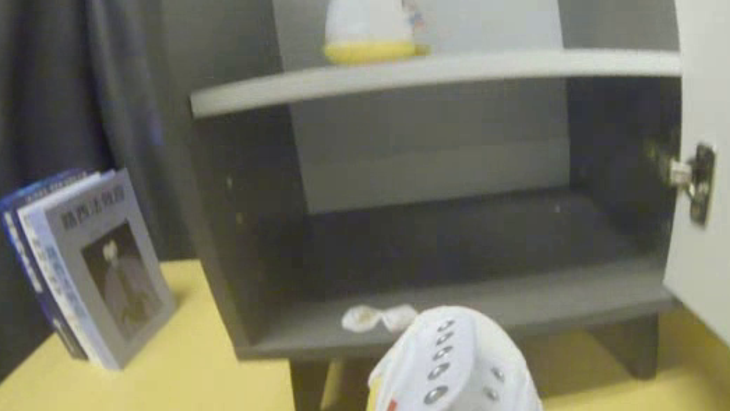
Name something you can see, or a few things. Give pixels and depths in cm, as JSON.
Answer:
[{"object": "little white scrap", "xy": [363, 319], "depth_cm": 32.9}, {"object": "pale shelf", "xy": [462, 73], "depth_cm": 26.4}, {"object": "yellow sole", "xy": [373, 53], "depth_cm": 27.7}, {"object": "small metal hinge", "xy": [695, 182], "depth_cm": 25.5}, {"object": "gray shoe cabinet", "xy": [197, 70], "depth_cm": 27.9}]

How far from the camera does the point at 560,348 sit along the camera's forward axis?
0.424 meters

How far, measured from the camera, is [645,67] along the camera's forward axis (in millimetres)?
247

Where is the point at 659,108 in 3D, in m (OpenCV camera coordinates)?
(0.230, -0.094, 0.302)

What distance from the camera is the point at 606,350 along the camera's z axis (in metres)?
0.405

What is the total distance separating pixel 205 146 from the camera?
29.0 centimetres

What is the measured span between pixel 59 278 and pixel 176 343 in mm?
185

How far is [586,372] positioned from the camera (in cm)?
38.1

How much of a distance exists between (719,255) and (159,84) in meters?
0.371

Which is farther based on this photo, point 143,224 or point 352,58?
point 143,224

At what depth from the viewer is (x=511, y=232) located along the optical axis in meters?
0.446

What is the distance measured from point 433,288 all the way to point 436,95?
0.939ft

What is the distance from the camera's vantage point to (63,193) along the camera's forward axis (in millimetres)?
458

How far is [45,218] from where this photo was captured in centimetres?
40.9

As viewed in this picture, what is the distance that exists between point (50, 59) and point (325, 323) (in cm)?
80.0

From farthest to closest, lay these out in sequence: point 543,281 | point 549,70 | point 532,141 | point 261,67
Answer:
point 532,141, point 261,67, point 543,281, point 549,70

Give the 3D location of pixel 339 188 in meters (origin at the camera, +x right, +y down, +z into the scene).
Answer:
(-0.032, -0.025, 0.573)

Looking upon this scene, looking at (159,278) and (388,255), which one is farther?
(159,278)
